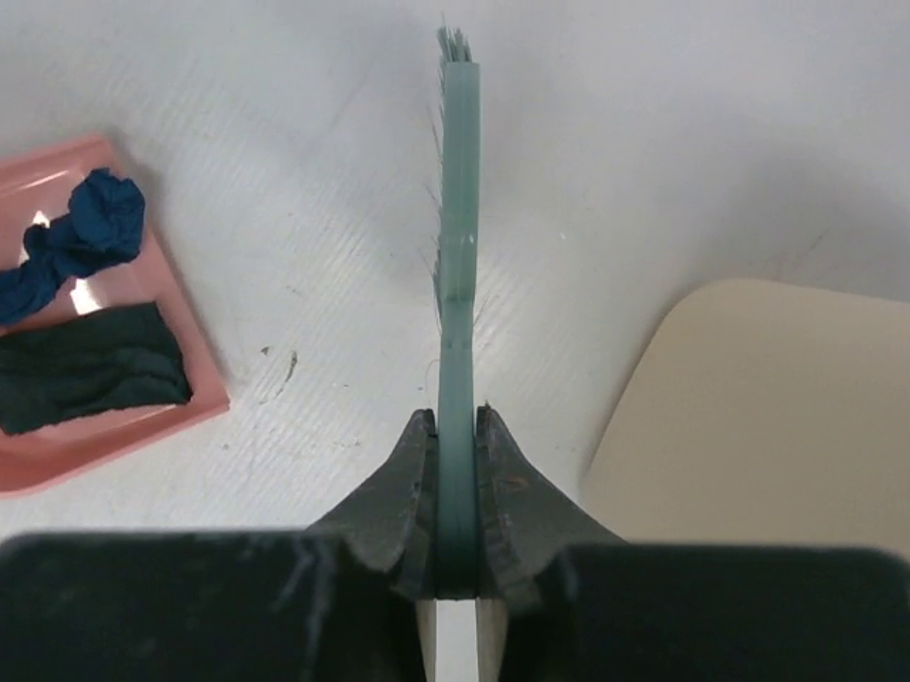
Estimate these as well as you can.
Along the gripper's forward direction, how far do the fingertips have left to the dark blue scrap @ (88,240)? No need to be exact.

approx. 14 centimeters

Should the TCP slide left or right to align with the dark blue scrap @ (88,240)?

left

